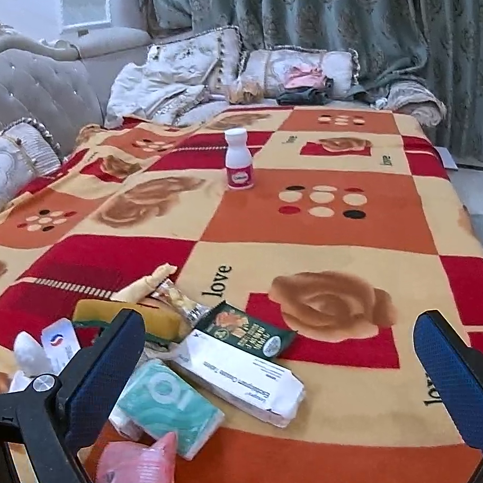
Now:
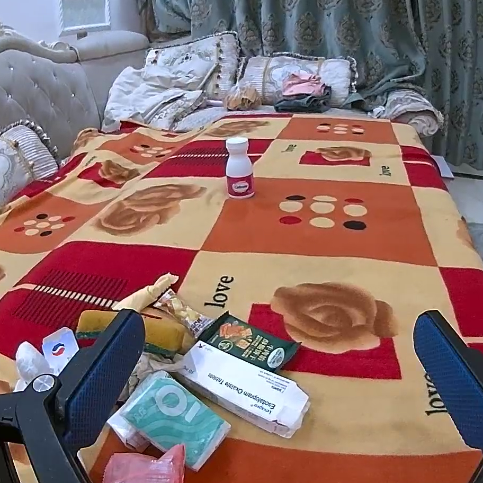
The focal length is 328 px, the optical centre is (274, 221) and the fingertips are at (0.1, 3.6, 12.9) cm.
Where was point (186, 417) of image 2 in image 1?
[179, 405]
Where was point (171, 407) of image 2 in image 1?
[164, 395]
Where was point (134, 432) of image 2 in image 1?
[128, 420]
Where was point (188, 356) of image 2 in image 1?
[183, 344]
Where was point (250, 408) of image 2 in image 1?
[244, 396]
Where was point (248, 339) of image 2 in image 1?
[244, 328]
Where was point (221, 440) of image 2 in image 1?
[215, 430]
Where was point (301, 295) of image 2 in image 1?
[298, 284]
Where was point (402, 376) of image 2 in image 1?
[400, 365]
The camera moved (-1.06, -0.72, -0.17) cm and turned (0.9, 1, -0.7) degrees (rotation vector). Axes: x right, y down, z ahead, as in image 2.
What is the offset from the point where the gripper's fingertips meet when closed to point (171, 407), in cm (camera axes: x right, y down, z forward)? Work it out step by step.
Match in image 1: (164, 395)
Lens distortion: significant, but it mostly cancels in the depth
With the camera's turn undone = (164, 395) rotated by (-0.9, -1, 0.7) degrees = (154, 401)
Parallax in x = 154 - 171 = -17 px
Pixels from centre = 154 - 274 = -120 px
Depth = (focal length · move right - pixels from centre · move ahead) / parallax = (328 · (-1.06) - (-120) · (-0.17)) / (-17) = (-347.68 - 20.4) / (-17) = -368.08 / (-17) = 21.7 cm
Right of the camera ≈ -8.0 cm
Down from the camera ≈ 14.5 cm
From the fingertips = (right, down, depth) - fingertips = (-8.0, 14.5, 21.7) - (0.1, 3.6, 12.9) = (-8.1, 10.9, 8.8) cm
Would closing now pinch that exact spot? no
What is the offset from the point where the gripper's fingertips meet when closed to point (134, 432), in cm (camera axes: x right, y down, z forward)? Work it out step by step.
Match in image 1: (128, 420)
Lens distortion: too large to triangulate
Depth ≈ 20.3 cm
Right of the camera ≈ -11.1 cm
Down from the camera ≈ 16.7 cm
From the fingertips = (right, down, depth) - fingertips = (-11.1, 16.7, 20.3) - (0.1, 3.6, 12.9) = (-11.2, 13.1, 7.4) cm
Would closing now pinch that exact spot? no
